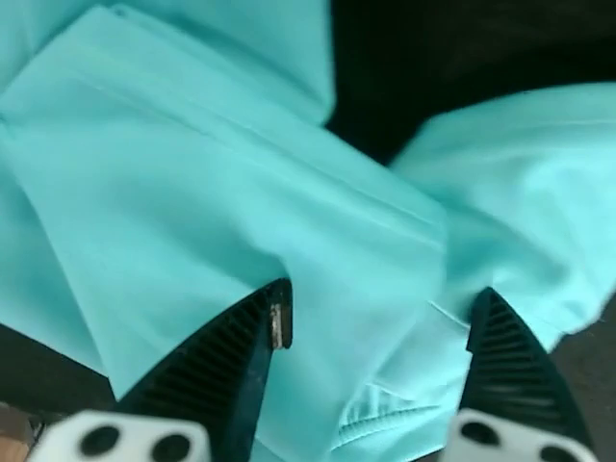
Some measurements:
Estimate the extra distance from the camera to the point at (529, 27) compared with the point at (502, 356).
about 2.7 centimeters

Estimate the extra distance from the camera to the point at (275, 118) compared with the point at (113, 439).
about 5.6 centimeters

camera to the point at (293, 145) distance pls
about 13.1 centimeters

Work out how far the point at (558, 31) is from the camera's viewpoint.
about 12.2 centimeters

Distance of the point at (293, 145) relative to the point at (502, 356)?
about 7.8 centimeters

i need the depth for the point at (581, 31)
about 12.1 centimeters

